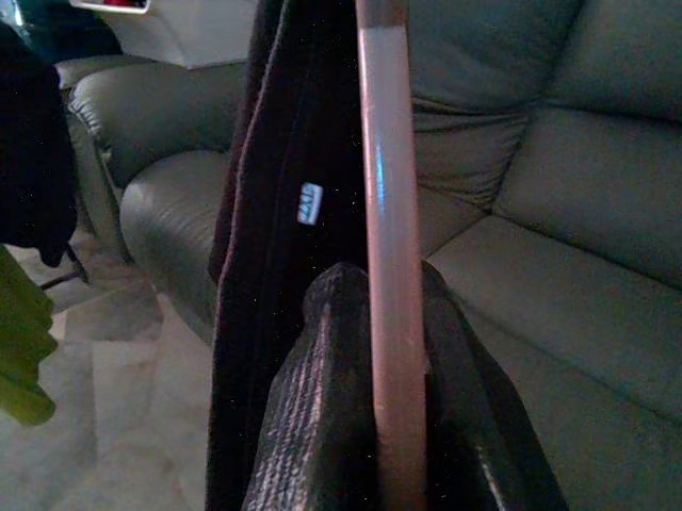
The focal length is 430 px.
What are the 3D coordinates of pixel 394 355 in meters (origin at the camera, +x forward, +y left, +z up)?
(0.058, -0.008, -0.014)

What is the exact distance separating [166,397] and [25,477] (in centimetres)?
26.7

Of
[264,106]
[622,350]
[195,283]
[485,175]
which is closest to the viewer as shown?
[264,106]

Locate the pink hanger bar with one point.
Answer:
(388,266)

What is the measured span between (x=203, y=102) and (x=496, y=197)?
0.62 metres

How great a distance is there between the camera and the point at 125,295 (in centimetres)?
112.5

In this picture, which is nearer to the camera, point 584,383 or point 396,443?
point 396,443

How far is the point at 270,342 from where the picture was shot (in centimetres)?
10.2

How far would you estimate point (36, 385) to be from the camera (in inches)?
30.26

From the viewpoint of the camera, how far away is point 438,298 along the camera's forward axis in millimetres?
76

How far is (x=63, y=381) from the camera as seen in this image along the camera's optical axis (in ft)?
3.04

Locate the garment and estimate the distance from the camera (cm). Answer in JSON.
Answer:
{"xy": [266, 214], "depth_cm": 10.0}

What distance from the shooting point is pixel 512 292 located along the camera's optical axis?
2.073 ft

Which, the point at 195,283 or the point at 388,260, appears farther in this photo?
the point at 195,283

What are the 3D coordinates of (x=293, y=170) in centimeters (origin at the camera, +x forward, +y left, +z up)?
(10.1, 1.1, 1.9)

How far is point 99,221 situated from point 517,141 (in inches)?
37.52

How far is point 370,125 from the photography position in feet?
0.21

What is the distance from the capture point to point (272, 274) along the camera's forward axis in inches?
4.03

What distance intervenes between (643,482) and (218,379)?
1.599 feet
